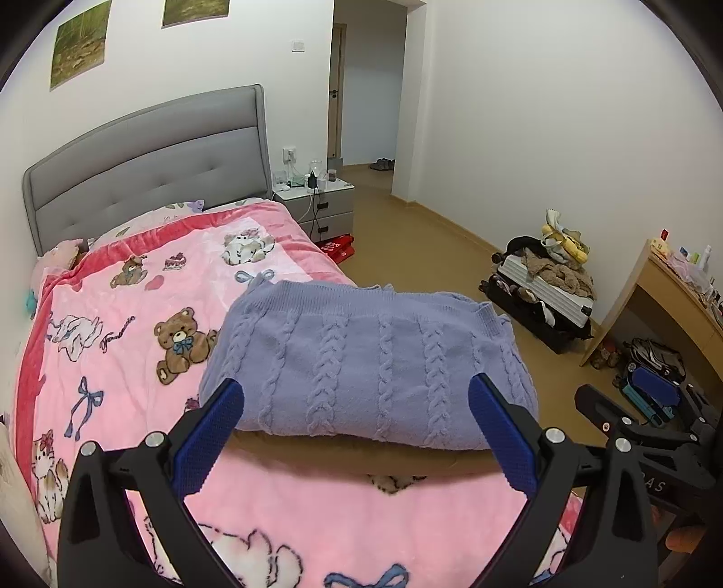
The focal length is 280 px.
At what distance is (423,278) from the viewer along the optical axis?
5.704ft

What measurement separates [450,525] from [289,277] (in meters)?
0.76

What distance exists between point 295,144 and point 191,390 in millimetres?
1701

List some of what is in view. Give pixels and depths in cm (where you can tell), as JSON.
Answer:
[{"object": "folded brown garment", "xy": [362, 455], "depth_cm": 36.7}, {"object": "pink cartoon blanket", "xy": [136, 344], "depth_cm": 57.2}, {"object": "lavender cable-knit sweater", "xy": [371, 367]}, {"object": "grey headboard", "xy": [149, 158], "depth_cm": 102.6}]

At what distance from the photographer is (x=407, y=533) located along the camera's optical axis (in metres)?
0.33

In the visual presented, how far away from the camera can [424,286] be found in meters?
1.68

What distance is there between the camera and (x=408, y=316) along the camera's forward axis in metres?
0.44

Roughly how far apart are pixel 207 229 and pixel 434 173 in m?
2.02

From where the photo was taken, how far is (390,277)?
1722 mm

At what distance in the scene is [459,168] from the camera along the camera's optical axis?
79.79 inches

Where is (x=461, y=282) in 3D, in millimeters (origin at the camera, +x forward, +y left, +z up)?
(1728, -662, 141)

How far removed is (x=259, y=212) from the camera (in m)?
1.19

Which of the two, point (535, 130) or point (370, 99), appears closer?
point (535, 130)

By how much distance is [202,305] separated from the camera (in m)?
0.70

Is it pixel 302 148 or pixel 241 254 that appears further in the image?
pixel 302 148

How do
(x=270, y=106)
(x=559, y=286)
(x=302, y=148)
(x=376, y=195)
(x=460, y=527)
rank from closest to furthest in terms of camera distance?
1. (x=460, y=527)
2. (x=559, y=286)
3. (x=270, y=106)
4. (x=302, y=148)
5. (x=376, y=195)

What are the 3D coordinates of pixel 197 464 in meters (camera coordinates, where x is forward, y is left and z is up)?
(0.068, 0.051, -0.051)

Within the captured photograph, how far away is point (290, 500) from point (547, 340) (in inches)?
59.52
